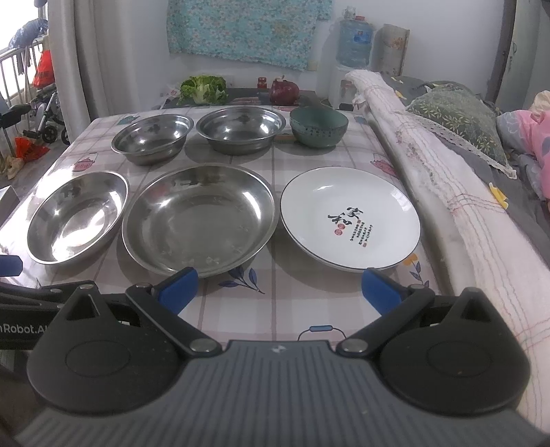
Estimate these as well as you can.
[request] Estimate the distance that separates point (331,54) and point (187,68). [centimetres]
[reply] 125.8 centimetres
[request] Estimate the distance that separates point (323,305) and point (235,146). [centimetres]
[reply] 30.3 centimetres
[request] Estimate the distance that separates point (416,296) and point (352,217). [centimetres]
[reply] 26.7 centimetres
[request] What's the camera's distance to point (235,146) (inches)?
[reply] 17.2 inches
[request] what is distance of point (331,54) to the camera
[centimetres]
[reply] 185.0 centimetres
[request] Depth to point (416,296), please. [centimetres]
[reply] 7.7 centimetres
